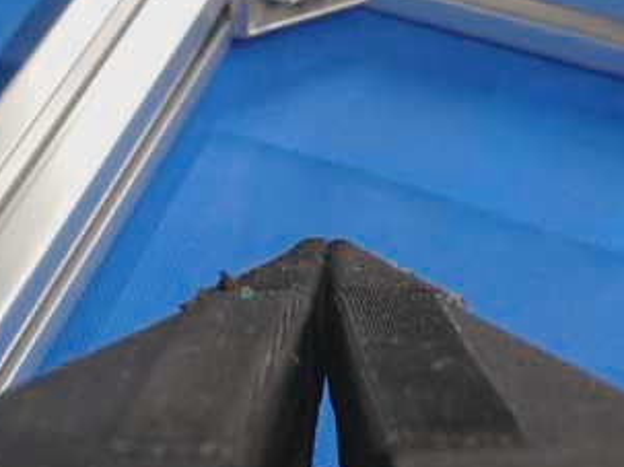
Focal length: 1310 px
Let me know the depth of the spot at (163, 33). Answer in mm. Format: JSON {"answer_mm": 304}
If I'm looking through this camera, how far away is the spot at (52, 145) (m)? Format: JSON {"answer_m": 0.287}
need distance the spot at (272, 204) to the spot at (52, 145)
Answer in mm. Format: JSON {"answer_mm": 52}
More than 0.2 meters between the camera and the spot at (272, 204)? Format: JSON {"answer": true}
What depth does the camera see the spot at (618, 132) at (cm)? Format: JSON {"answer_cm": 32.7}
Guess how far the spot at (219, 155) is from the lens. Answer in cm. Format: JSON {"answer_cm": 31.3}
